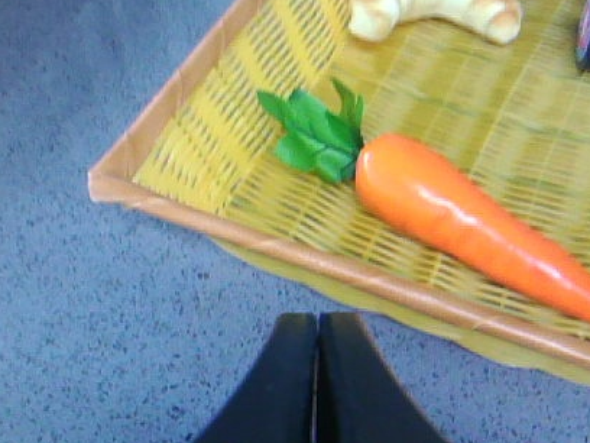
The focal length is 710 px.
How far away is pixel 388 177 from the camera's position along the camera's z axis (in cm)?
33.5

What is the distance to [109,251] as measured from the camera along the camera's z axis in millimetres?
366

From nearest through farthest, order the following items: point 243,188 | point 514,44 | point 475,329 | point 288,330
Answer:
1. point 288,330
2. point 475,329
3. point 243,188
4. point 514,44

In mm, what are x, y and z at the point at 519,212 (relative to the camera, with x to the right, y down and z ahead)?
(115, -5, 361)

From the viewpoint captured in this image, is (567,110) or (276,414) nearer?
(276,414)

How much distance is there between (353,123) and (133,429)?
0.18 m

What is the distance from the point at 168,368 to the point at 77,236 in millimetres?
91

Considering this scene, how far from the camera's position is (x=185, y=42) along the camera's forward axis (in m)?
0.47

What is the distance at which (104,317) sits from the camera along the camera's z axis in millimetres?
345

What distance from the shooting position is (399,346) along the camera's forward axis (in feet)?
1.08

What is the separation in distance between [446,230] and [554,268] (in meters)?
0.05

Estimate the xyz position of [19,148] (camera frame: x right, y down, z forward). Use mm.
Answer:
(-157, -42, 413)

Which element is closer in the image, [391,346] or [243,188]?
[391,346]

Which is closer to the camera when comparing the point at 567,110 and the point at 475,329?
the point at 475,329

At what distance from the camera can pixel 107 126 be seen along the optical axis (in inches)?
16.62

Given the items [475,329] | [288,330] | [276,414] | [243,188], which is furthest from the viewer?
[243,188]

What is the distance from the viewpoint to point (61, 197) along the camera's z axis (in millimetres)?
389

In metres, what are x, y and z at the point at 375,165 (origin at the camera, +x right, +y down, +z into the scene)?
(0.038, -0.027, 0.338)

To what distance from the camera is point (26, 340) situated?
340 millimetres

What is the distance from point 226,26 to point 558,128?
19.5cm

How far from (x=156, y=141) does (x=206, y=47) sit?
55 mm

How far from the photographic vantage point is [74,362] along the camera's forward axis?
33.3cm

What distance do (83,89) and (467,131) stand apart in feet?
0.77
